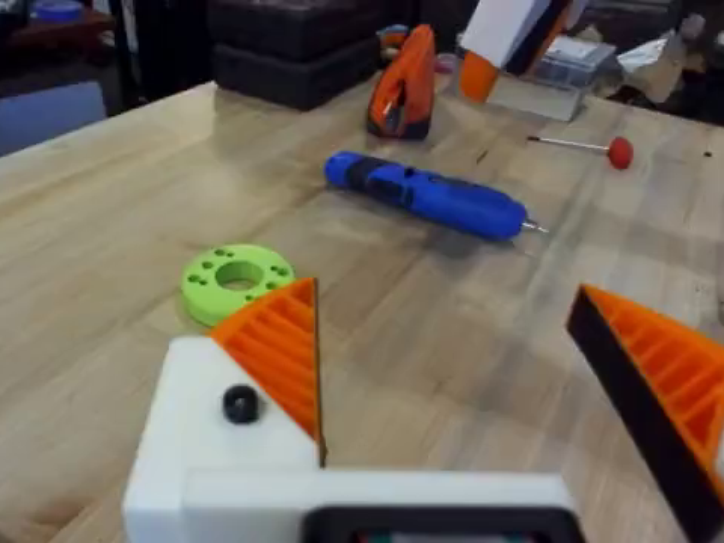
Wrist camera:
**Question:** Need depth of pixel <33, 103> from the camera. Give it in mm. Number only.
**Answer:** 1359

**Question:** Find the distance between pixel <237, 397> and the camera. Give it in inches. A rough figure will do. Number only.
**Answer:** 5

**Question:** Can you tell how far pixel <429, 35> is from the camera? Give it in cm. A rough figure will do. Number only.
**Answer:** 73

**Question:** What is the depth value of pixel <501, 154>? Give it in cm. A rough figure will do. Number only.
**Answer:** 70

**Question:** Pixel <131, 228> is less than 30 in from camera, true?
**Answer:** Yes

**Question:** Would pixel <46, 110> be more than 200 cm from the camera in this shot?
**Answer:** No

